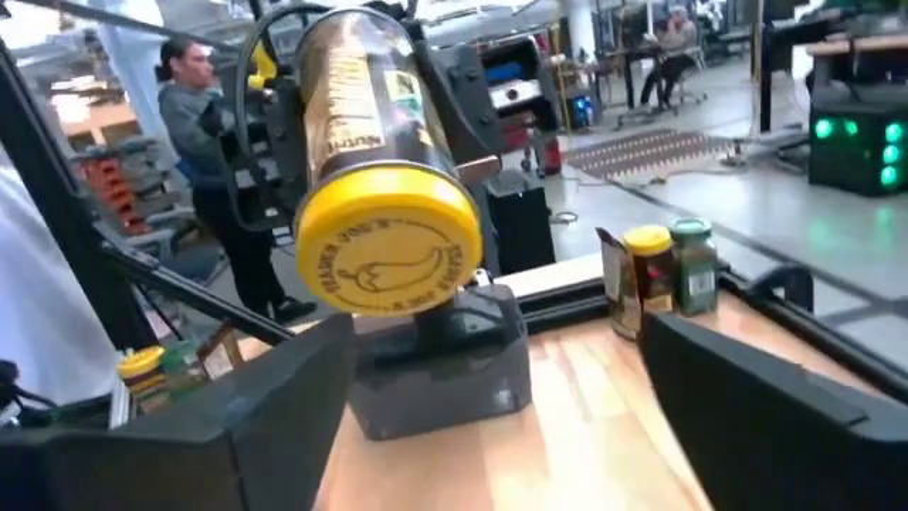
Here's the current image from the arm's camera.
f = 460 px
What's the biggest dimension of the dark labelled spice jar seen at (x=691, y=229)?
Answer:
Roughly 11.1 centimeters.
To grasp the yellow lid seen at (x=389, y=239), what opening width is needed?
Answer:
Roughly 4.6 centimeters.
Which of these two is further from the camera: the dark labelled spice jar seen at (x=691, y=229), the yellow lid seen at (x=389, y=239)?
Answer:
The dark labelled spice jar.
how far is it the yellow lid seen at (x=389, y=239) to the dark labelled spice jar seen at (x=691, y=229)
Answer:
Roughly 49.1 centimeters.
